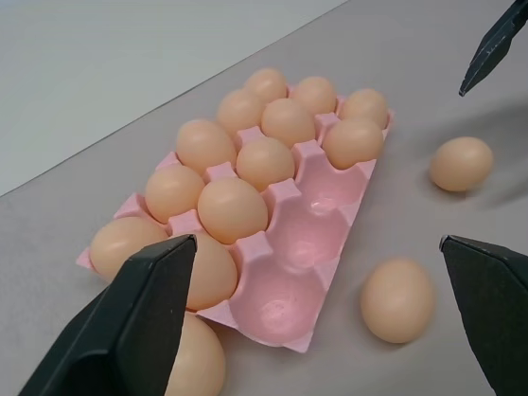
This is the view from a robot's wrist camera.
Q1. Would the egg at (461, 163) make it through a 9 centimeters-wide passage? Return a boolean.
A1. True

